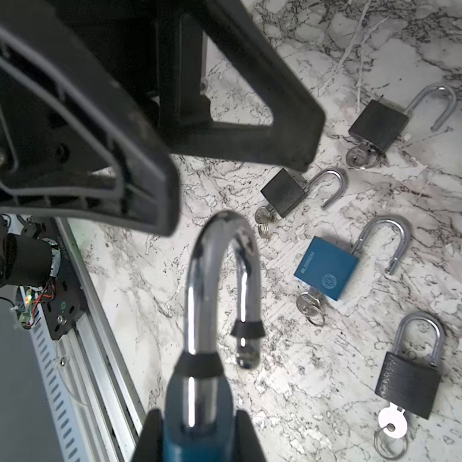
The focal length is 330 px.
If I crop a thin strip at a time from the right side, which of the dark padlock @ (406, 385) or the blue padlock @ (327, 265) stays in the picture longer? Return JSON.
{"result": "the blue padlock"}

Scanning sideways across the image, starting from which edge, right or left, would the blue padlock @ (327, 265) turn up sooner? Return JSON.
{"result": "right"}

